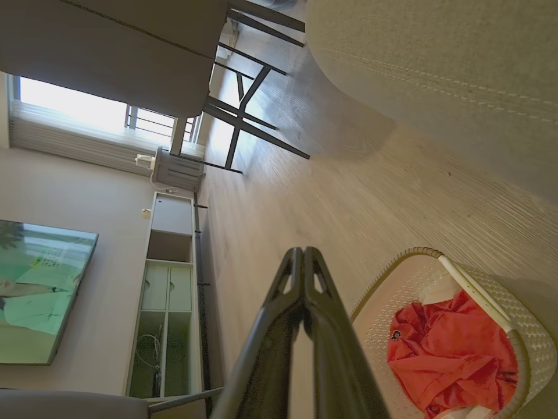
Question: How far back from the lens is the surface at <109, 183> in feet? Format: JSON
Answer: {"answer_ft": 11.4}

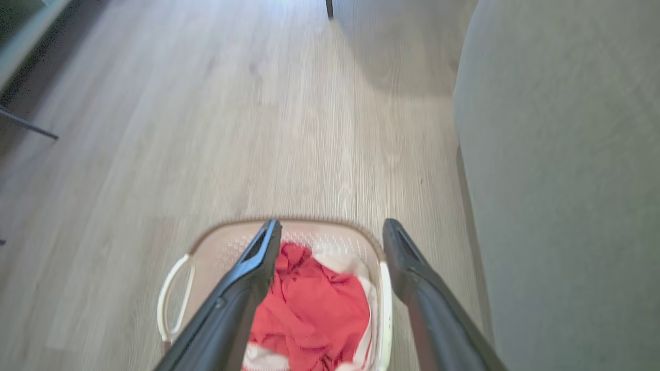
Question: How far back from the lens is the surface at <81, 271> in feet? Format: JSON
Answer: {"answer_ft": 2.0}

